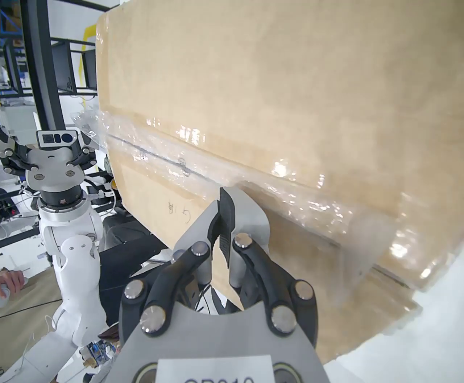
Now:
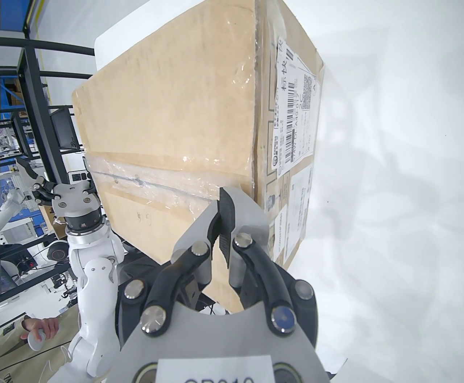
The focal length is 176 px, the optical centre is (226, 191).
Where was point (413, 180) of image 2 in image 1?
out of view
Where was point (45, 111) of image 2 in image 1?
[47, 44]
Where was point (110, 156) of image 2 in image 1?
[150, 125]
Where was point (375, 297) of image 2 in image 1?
[401, 331]
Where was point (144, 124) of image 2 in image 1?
[242, 98]
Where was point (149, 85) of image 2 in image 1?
[291, 34]
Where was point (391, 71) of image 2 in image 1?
out of view
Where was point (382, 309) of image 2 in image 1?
[403, 342]
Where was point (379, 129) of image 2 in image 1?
out of view
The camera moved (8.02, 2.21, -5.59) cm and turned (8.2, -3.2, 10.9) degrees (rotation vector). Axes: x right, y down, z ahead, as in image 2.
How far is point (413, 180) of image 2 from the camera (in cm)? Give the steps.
Match in image 1: out of view, so can't triangulate
Depth by eye ≈ 17.1 cm
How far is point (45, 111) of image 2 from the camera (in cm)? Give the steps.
Match in image 1: (47, 44)
Lens distortion: too large to triangulate
Depth by eye ≈ 53.1 cm
